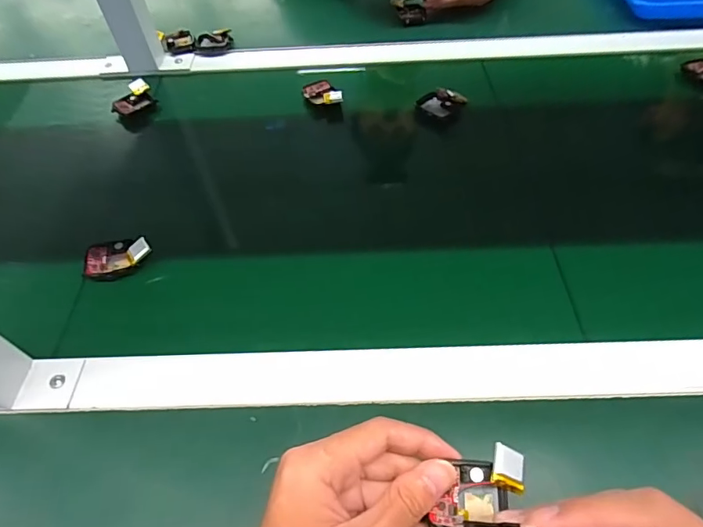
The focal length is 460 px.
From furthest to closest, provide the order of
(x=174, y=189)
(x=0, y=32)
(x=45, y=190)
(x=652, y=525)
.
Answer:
(x=0, y=32)
(x=174, y=189)
(x=45, y=190)
(x=652, y=525)

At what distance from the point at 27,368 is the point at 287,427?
20.1 centimetres

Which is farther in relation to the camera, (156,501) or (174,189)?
(174,189)

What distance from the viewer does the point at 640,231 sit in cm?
104.0

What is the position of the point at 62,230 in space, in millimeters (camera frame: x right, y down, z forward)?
(-286, -33, 455)

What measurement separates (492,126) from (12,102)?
2.497 feet

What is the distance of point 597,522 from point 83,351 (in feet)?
1.220

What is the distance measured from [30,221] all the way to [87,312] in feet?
0.484

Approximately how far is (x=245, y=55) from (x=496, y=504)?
0.589m

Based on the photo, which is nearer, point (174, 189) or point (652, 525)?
point (652, 525)

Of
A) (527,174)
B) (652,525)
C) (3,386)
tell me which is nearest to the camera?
(652,525)

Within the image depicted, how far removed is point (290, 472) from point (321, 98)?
420 mm

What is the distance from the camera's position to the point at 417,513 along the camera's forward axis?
0.231 meters

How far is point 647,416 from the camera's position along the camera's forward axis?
1.004 ft

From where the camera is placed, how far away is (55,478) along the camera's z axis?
0.989 ft

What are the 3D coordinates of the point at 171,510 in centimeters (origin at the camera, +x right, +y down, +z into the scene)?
(-11.4, 15.6, 29.0)

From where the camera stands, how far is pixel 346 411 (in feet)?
1.043

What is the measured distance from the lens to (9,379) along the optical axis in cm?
32.6

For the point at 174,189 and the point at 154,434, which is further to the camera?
the point at 174,189

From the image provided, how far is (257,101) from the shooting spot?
0.625m

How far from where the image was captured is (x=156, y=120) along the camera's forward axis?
0.548 m

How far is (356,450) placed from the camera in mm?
239

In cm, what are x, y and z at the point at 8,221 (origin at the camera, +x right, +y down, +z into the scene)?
(-33.8, -4.1, 45.3)
